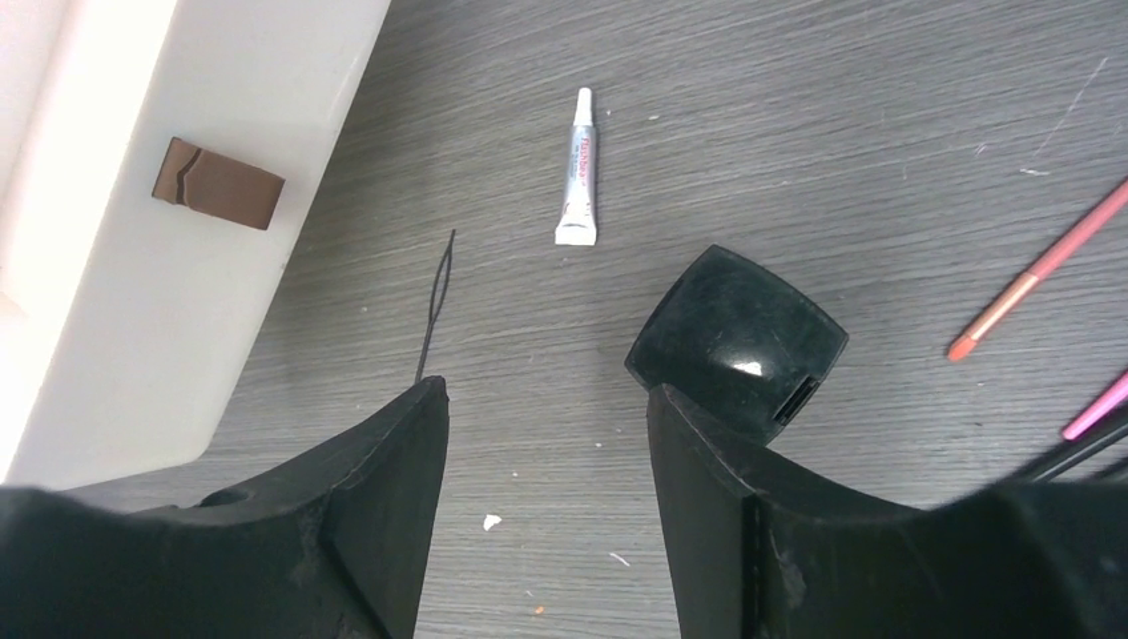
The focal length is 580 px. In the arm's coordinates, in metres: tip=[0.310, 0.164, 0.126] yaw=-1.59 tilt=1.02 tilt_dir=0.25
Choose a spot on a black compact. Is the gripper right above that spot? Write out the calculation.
Black compact: at (738, 342)
Spot straight below the gripper: (650, 389)
Offset right in the image ≈ 0.040 m
Offset up in the image ≈ 0.019 m
Image right, in the arm's axes = (cos(yaw), sin(yaw)) = (cos(-1.59), sin(-1.59)) = (-0.019, -1.000)
Image up, in the arm's axes = (-sin(yaw), cos(yaw)) = (1.000, -0.019)
Move = offset right × image right + offset up × image up = 0.040 × (-0.019, -1.000) + 0.019 × (1.000, -0.019) = (0.018, -0.040) m
New position = tip + move = (0.310, 0.164) + (0.018, -0.040) = (0.328, 0.124) m
Length of the move = √(0.018² + (-0.040)²) = 0.044 m
Lined up (within 0.02 m)? 0.044 ≥ 0.02, so no
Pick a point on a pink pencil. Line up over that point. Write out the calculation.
Pink pencil: at (1114, 396)
Spot straight below the gripper: (650, 389)
Offset right in the image ≈ 0.158 m
Offset up in the image ≈ -0.001 m
Image right, in the arm's axes = (cos(yaw), sin(yaw)) = (cos(-1.59), sin(-1.59)) = (-0.019, -1.000)
Image up, in the arm's axes = (-sin(yaw), cos(yaw)) = (1.000, -0.019)
Move = offset right × image right + offset up × image up = 0.158 × (-0.019, -1.000) + (-0.001) × (1.000, -0.019) = (-0.004, -0.158) m
New position = tip + move = (0.310, 0.164) + (-0.004, -0.158) = (0.306, 0.006) m
Length of the move = √((-0.004)² + (-0.158)²) = 0.158 m
Lined up to begin with (within 0.02 m)? 0.158 ≥ 0.02, so no
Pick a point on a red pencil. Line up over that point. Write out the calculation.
Red pencil: at (1087, 226)
Spot straight below the gripper: (650, 389)
Offset right in the image ≈ 0.153 m
Offset up in the image ≈ 0.057 m
Image right, in the arm's axes = (cos(yaw), sin(yaw)) = (cos(-1.59), sin(-1.59)) = (-0.019, -1.000)
Image up, in the arm's axes = (-sin(yaw), cos(yaw)) = (1.000, -0.019)
Move = offset right × image right + offset up × image up = 0.153 × (-0.019, -1.000) + 0.057 × (1.000, -0.019) = (0.054, -0.154) m
New position = tip + move = (0.310, 0.164) + (0.054, -0.154) = (0.364, 0.010) m
Length of the move = √(0.054² + (-0.154)²) = 0.163 m
Lined up to begin with (within 0.02 m)? 0.163 ≥ 0.02, so no
